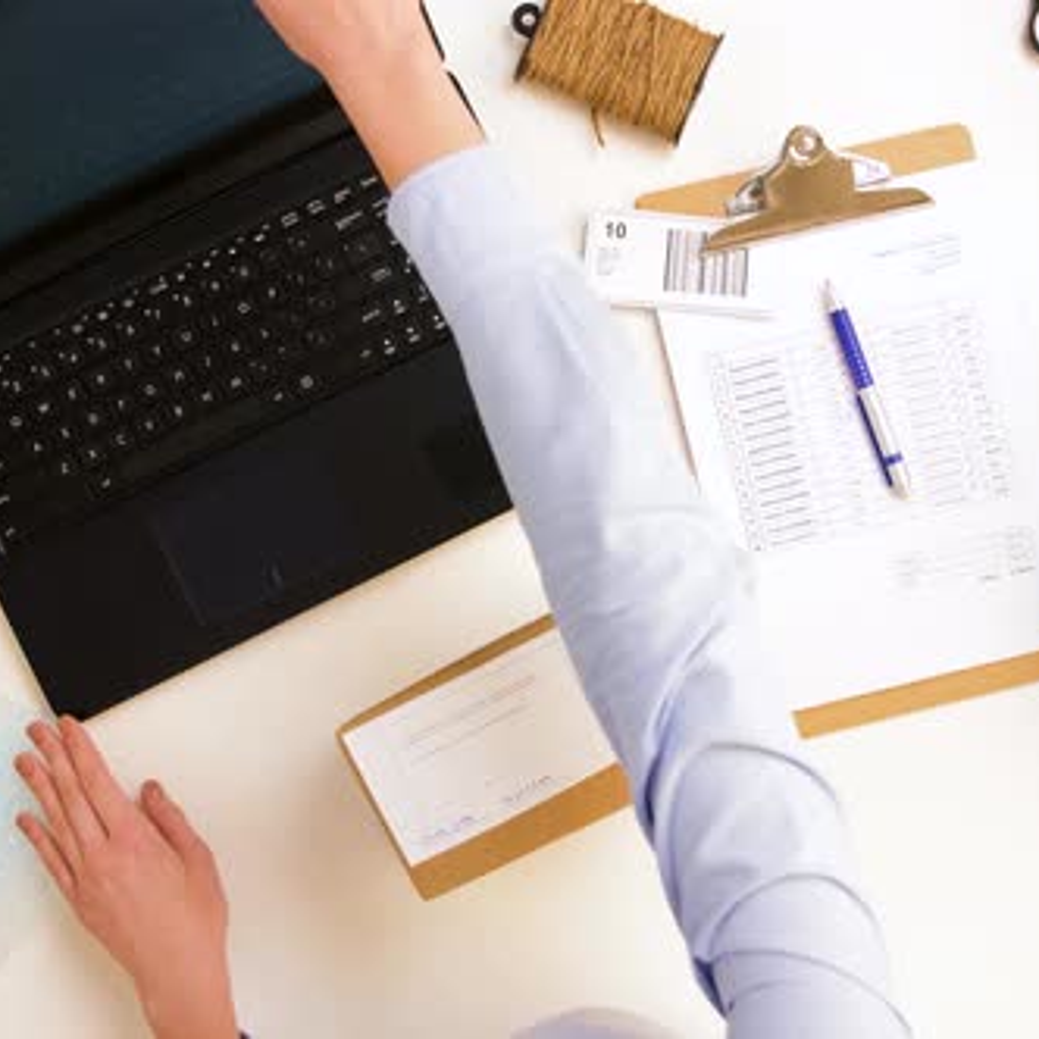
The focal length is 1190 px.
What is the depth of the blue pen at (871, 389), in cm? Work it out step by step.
Edges: (824, 282), (906, 498)
Real size parallel to the image plane ~ 13.8 cm
Size in pixels = sqrt((906 - 824)**2 + (498 - 282)**2) = 231 px
Distance = focal length * real size / size in pixels = 1190 * 13.8 / 231 = 71.1 cm
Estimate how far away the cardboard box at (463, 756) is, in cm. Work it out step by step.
Edges: (376, 816), (589, 708)
Real size parallel to the image plane ~ 13.5 cm
Size in pixels = sqrt((589 - 376)**2 + (816 - 708)**2) = 239 px
Distance = focal length * real size / size in pixels = 1190 * 13.5 / 239 = 67.2 cm
